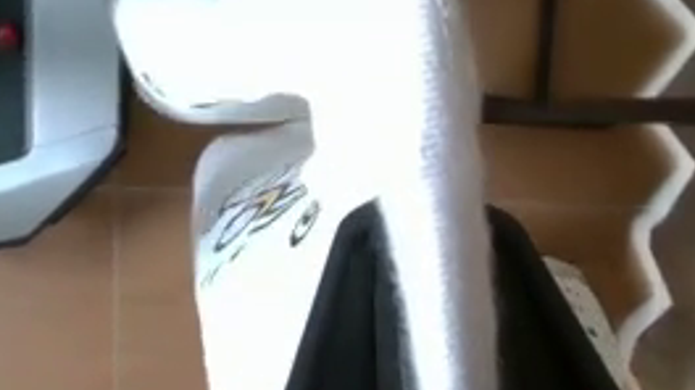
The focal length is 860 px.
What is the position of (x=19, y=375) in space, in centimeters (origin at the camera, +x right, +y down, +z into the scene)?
(-46.2, 25.5, 118.4)

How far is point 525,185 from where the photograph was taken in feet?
4.087

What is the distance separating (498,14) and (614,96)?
207mm

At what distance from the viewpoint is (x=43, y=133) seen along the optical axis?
0.959 m

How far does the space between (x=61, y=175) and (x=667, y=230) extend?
2.888ft

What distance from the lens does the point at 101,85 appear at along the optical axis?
96.0 cm

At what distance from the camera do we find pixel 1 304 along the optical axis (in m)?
1.169

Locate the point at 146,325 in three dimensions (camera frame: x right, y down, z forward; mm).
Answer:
(-288, 187, 1204)

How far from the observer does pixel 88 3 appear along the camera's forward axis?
94.9cm

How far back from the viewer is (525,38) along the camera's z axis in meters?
1.218

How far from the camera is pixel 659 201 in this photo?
1.282 meters

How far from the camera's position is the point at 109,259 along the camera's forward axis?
1185 mm

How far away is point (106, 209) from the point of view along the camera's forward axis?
1178 millimetres

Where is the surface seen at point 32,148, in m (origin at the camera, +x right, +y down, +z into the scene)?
(-0.352, -0.050, 0.960)
